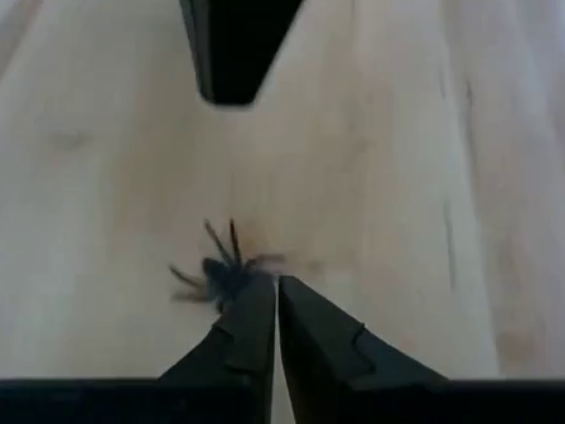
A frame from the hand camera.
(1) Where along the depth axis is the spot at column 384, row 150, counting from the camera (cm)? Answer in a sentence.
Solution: Seen from the camera, the spot at column 384, row 150 lies at a depth of 16.6 cm.
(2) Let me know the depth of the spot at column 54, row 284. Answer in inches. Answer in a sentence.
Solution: The spot at column 54, row 284 has a depth from the camera of 4.4 in.
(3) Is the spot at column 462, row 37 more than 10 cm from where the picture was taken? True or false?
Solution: true
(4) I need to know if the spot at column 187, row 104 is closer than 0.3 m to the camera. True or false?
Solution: true
